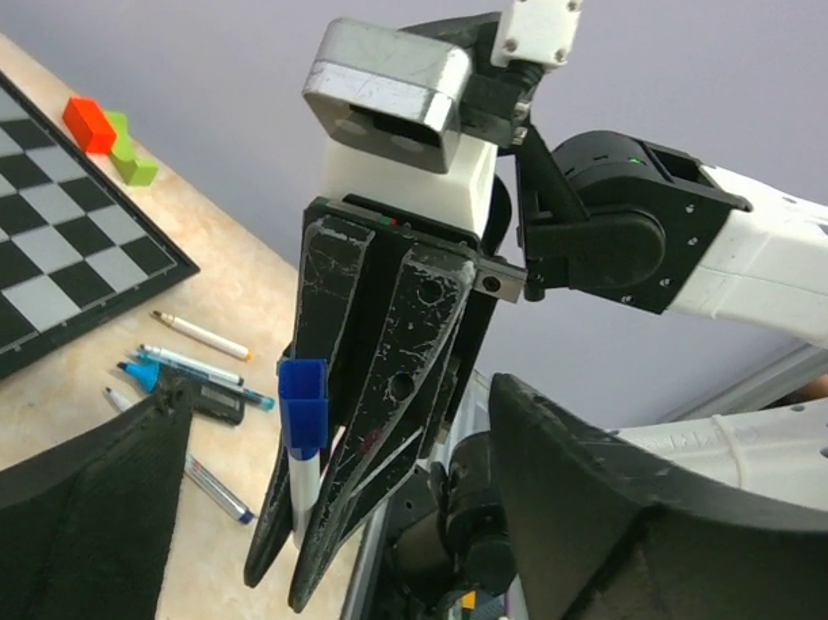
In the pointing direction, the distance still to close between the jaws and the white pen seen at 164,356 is 17.7 centimetres.
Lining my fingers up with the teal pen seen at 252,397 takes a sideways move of 7.3 centimetres left.
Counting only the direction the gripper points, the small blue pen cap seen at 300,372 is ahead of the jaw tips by 1.1 centimetres.
